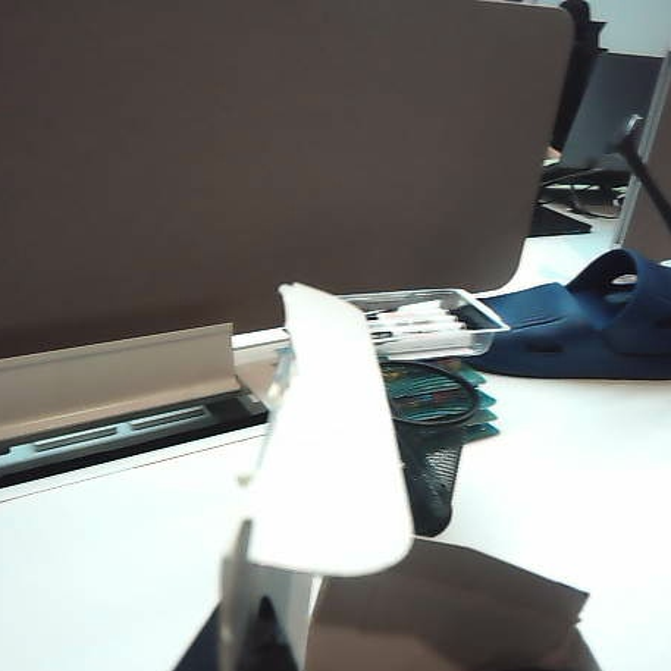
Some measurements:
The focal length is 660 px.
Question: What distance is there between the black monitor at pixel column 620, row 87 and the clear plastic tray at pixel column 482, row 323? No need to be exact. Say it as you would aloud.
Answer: Eighty-one centimetres

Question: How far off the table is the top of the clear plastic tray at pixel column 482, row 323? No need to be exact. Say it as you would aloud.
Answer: Eight centimetres

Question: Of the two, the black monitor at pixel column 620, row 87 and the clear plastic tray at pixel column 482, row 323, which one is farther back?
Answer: The black monitor

